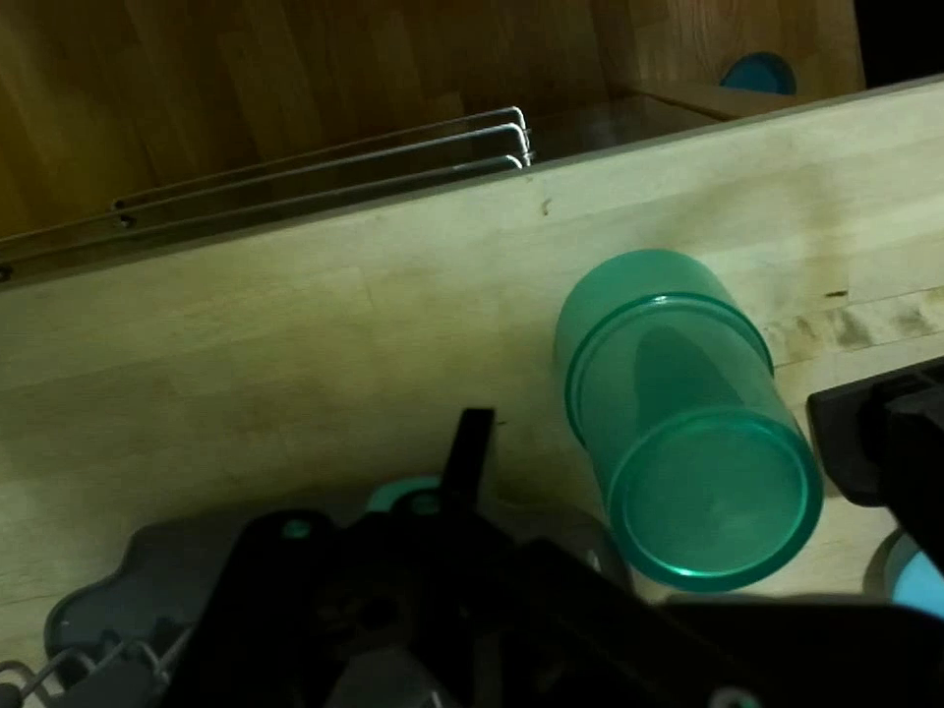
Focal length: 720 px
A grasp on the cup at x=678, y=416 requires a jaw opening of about 6.6cm.
